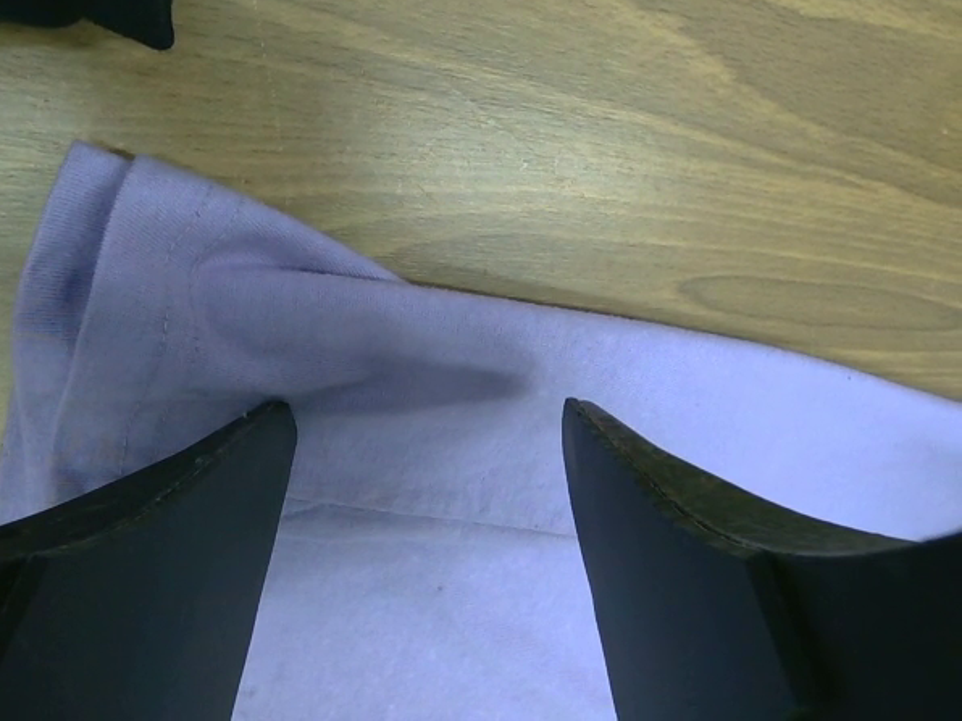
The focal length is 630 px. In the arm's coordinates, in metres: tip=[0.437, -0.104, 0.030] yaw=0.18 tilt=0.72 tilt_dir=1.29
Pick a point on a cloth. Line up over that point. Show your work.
Cloth: at (425, 595)
Where the gripper would land: (408, 394)
Offset right in the image ≈ 0.005 m
Offset up in the image ≈ -0.065 m
Image right, in the arm's axes = (cos(yaw), sin(yaw)) = (cos(0.18), sin(0.18)) = (0.984, 0.179)
Image up, in the arm's axes = (-sin(yaw), cos(yaw)) = (-0.179, 0.984)
Move = offset right × image right + offset up × image up = 0.005 × (0.984, 0.179) + (-0.065) × (-0.179, 0.984) = (0.017, -0.063) m
Goal = tip + move = (0.437, -0.104) + (0.017, -0.063) = (0.454, -0.167) m
Distance to move = √(0.017² + (-0.063)²) = 0.065 m
Lined up before the move (within 0.02 m)? 0.065 ≥ 0.02, so no
